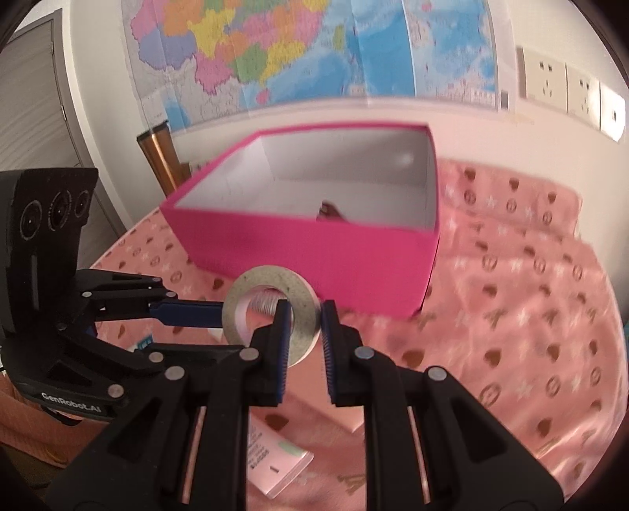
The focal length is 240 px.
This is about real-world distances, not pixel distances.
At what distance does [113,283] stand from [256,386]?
0.14m

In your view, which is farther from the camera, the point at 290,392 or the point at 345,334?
the point at 290,392

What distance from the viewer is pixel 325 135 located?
0.36m

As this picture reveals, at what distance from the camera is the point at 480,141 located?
270 mm

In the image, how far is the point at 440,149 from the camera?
1.032 feet

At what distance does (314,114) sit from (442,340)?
0.39 metres

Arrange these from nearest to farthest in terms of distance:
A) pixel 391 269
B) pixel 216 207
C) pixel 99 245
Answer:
pixel 391 269 < pixel 216 207 < pixel 99 245

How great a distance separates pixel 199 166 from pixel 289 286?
0.55 meters

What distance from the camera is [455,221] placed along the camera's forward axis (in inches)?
11.23

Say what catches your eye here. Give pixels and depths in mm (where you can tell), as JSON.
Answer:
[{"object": "copper tumbler", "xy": [157, 157], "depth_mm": 449}, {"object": "grey-white tape roll", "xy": [267, 275], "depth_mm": 129}, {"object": "pink box", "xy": [314, 259], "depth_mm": 193}, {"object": "pink bottle", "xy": [274, 460]}]

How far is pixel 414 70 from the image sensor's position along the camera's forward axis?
25.3 centimetres

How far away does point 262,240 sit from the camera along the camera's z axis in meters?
0.20

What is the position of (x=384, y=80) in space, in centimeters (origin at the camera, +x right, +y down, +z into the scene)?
(11.9, -24.9, 28.5)

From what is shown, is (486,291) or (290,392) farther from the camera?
(486,291)

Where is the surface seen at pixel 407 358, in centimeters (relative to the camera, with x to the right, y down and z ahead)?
(8.5, 9.3, 17.2)

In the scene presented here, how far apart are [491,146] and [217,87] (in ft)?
1.74

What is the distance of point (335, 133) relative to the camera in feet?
1.14

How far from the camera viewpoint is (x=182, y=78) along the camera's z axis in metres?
0.43
